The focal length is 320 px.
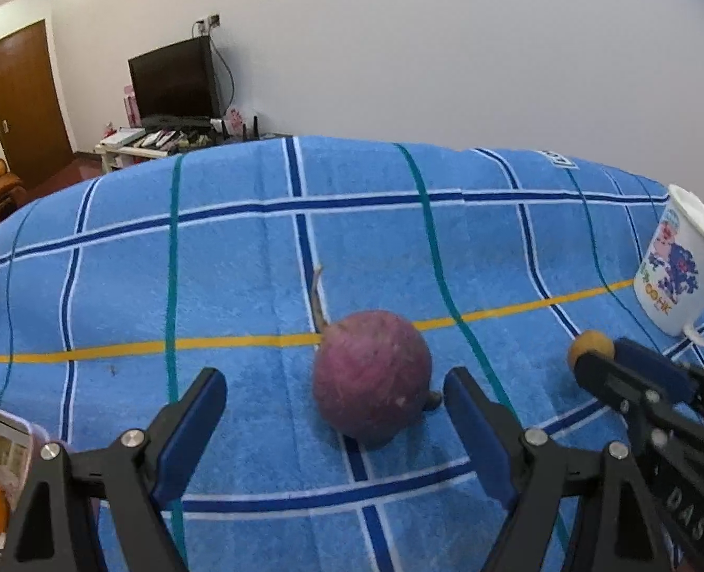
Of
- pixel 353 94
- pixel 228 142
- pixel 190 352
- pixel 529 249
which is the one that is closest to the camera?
pixel 190 352

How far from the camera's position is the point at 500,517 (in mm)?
99

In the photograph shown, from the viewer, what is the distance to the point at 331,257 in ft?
0.587

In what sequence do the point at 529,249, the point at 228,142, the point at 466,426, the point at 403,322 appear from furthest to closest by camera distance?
the point at 228,142
the point at 529,249
the point at 403,322
the point at 466,426

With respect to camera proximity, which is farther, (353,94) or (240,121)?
(240,121)

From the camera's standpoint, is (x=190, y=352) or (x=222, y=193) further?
(x=222, y=193)

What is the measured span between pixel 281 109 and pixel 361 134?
16.02 inches

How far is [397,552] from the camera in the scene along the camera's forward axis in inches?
3.57

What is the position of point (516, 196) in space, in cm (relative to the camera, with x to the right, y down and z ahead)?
(11.8, -6.3, 20.1)

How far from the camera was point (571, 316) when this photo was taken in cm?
17.8

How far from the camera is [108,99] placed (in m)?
1.761

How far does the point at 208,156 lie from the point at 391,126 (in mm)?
1101

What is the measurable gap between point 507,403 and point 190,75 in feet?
5.652

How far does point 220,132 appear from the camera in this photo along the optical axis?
1249mm

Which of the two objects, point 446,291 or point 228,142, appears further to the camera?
point 228,142

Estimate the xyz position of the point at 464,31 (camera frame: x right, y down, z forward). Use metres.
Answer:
(0.384, -0.831, 0.761)

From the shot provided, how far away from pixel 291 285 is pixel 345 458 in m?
0.093

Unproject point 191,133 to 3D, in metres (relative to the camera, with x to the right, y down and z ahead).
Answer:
(-0.755, -0.732, 1.270)

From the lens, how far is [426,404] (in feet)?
0.442

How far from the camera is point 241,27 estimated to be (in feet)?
3.419

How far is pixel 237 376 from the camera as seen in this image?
0.455 ft

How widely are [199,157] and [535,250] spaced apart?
24.1 centimetres

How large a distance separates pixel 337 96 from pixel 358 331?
50.29 inches
